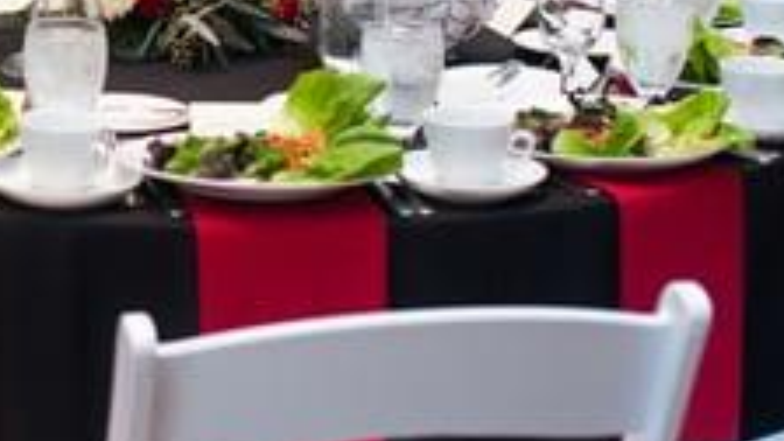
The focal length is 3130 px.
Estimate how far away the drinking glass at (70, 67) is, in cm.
344.1
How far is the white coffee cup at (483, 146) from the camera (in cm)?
330.5
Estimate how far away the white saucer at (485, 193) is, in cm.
330.1
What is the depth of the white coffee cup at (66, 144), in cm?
331.1
